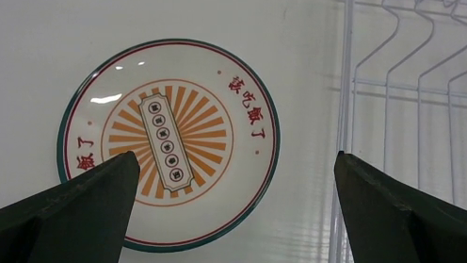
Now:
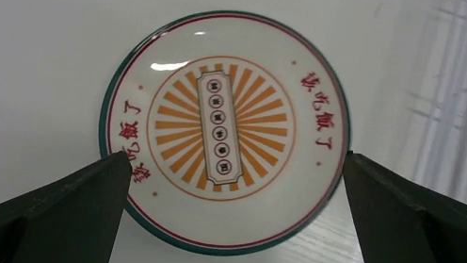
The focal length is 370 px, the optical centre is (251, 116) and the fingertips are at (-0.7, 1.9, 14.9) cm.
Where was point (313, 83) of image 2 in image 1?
[238, 85]
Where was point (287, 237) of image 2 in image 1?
[240, 220]
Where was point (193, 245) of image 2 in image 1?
[158, 247]
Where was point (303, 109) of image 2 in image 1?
[235, 110]
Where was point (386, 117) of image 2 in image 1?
[308, 100]
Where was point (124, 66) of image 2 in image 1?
[72, 105]
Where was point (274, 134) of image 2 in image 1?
[215, 136]
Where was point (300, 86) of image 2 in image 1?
[229, 90]
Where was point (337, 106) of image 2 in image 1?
[262, 99]
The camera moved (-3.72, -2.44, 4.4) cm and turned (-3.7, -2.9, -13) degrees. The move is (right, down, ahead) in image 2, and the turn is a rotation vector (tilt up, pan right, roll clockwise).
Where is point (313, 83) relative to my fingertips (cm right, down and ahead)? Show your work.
In image 1: (238, 85)
Lens distortion: small
With the camera's turn undone = (238, 85) rotated by (3.7, 2.9, 13) degrees = (267, 61)
Shift in x = 267 - 313 = -46 px
Pixels from centre = 267 - 251 = 16 px
Depth = (focal length * move right - pixels from centre * move ahead) / shift = (370 * (-3.72) - 16 * 4.4) / (-46) = (-1376.4 - 70.4) / (-46) = -1446.8 / (-46) = 31.5 cm
Right of the camera = (x - centre x) * depth / focal length = (313 - 251) * 31.5 / 370 = 5.3 cm
Down from the camera = (y - centre y) * depth / focal length = (83 - 116) * 31.5 / 370 = -2.8 cm
Offset = (right, down, depth) - fingertips = (5.3, -2.8, 31.5) - (-0.7, 1.9, 14.9) = (6.0, -4.7, 16.6) cm
Is that point where the fingertips would close? no
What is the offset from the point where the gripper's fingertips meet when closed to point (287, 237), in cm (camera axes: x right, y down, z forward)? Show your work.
In image 1: (240, 220)
Lens distortion: small
With the camera's turn undone = (240, 220) rotated by (3.7, 2.9, 13) degrees = (239, 192)
Shift in x = 239 - 287 = -48 px
Pixels from centre = 239 - 251 = -12 px
Depth = (focal length * move right - pixels from centre * move ahead) / shift = (370 * (-3.72) - (-12) * 4.4) / (-48) = (-1376.4 - (-52.8)) / (-48) = -1323.6 / (-48) = 27.6 cm
Right of the camera = (x - centre x) * depth / focal length = (287 - 251) * 27.6 / 370 = 2.7 cm
Down from the camera = (y - centre y) * depth / focal length = (237 - 116) * 27.6 / 370 = 9.0 cm
Offset = (right, down, depth) - fingertips = (2.7, 9.0, 27.6) - (-0.7, 1.9, 14.9) = (3.4, 7.1, 12.7) cm
Is that point where the fingertips would close? no
